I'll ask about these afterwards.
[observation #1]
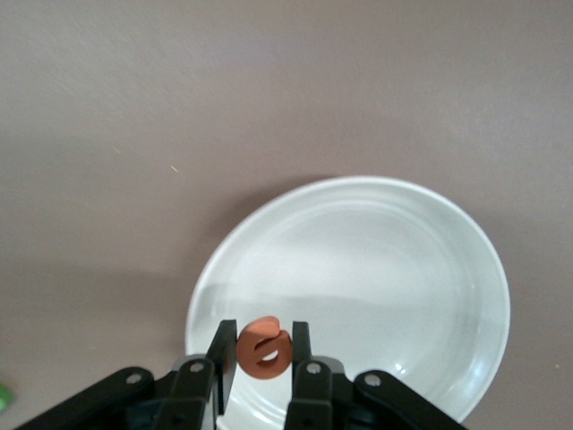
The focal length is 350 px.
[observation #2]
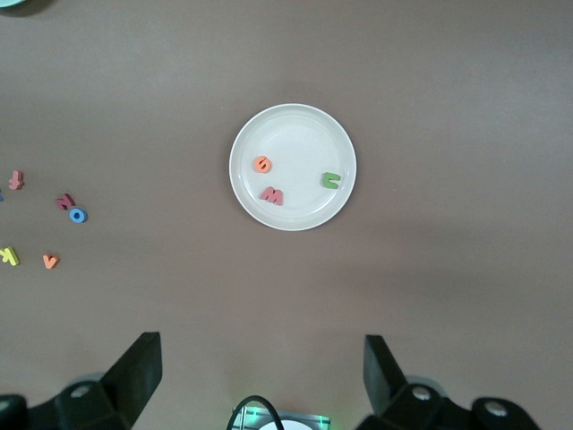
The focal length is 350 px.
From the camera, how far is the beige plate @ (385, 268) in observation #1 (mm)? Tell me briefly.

It's roughly 221 millimeters from the lens.

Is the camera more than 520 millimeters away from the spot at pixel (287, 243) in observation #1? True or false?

false

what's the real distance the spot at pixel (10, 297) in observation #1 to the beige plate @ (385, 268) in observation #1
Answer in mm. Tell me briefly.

Estimated: 234 millimeters.

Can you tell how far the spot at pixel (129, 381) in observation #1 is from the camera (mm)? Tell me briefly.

Approximately 108 millimeters.

